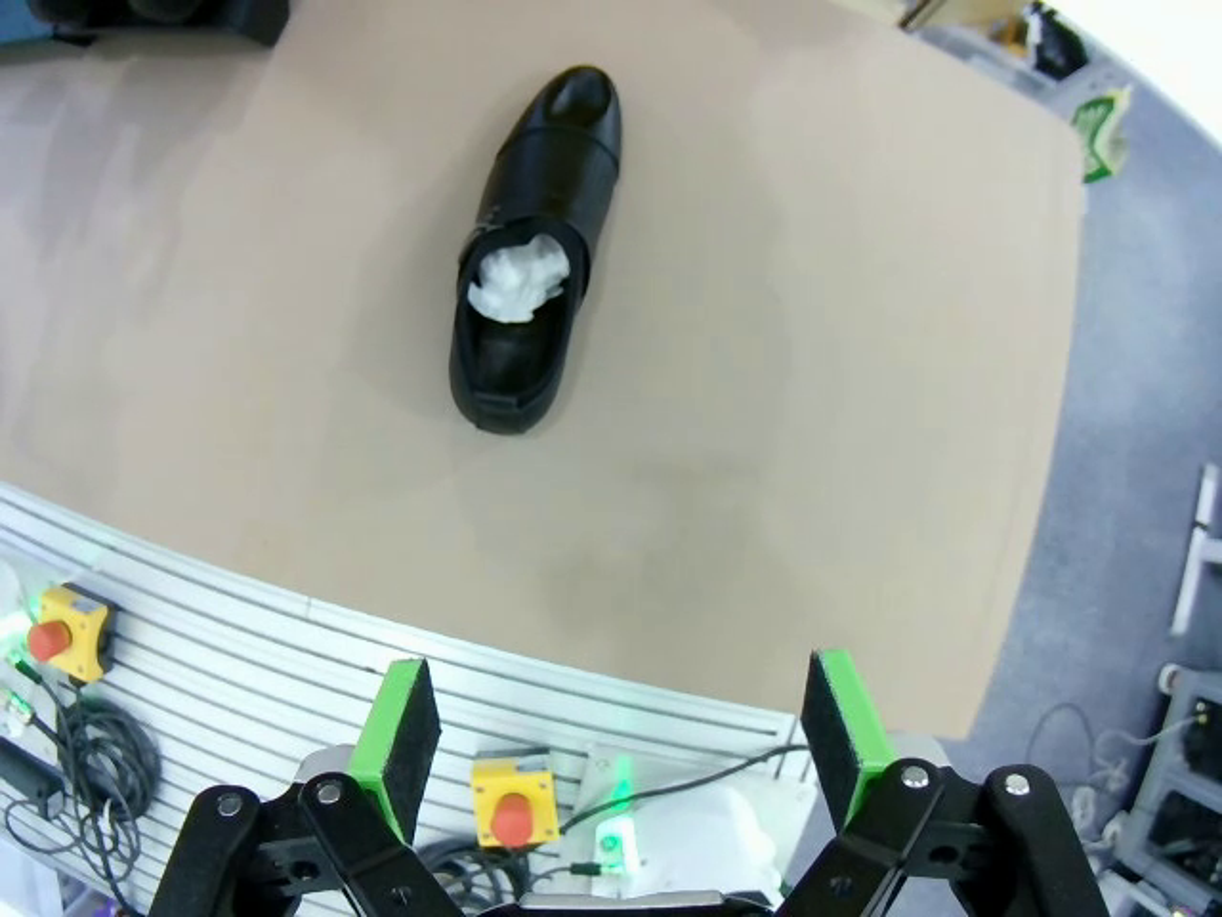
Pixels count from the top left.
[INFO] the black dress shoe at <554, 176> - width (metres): 0.074
